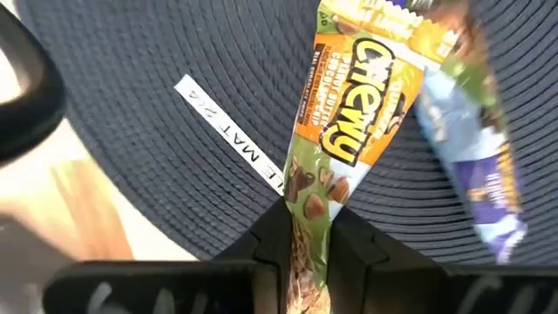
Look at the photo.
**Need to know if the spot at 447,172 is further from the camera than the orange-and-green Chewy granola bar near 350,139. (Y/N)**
Y

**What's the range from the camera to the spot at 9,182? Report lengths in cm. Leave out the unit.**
15.1

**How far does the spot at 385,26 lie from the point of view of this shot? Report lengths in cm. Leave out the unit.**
8.0

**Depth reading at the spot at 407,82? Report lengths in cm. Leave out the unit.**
8.0

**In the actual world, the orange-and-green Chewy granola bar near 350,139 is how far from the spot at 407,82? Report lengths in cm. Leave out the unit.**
2.3

